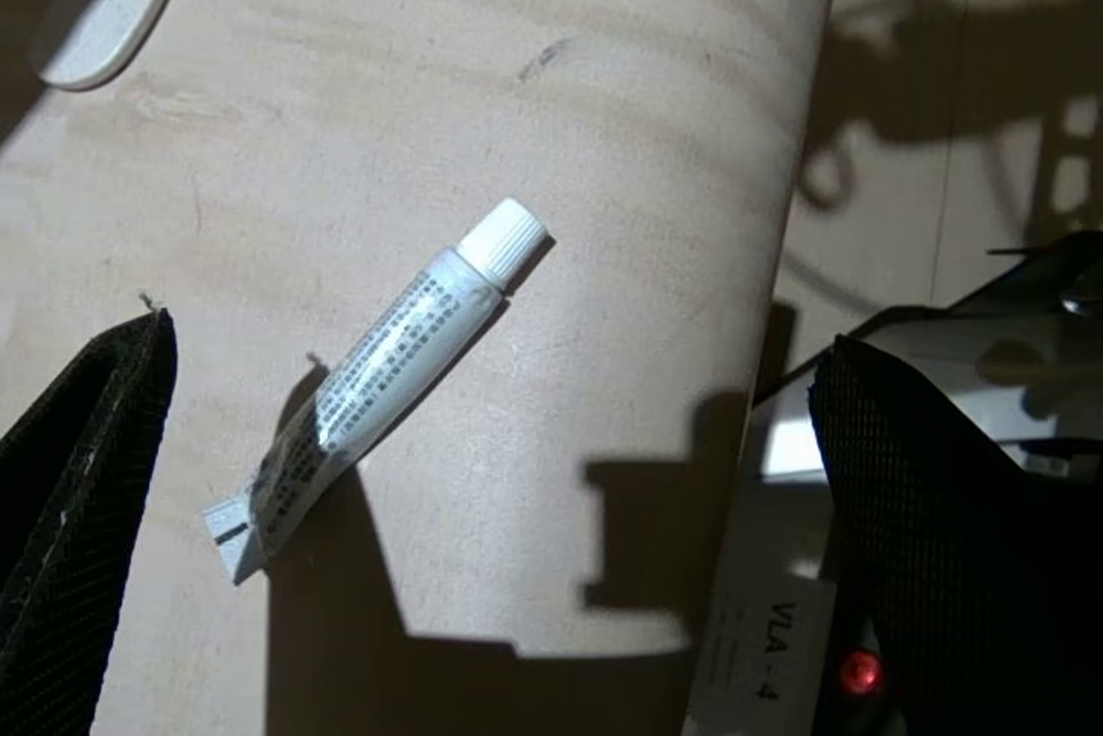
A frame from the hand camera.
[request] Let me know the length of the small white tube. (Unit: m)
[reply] 0.075 m
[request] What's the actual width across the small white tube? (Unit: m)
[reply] 0.013 m
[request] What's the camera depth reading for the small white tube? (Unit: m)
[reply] 0.160 m
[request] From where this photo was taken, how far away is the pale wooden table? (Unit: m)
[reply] 0.169 m
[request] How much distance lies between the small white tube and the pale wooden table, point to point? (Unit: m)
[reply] 0.062 m
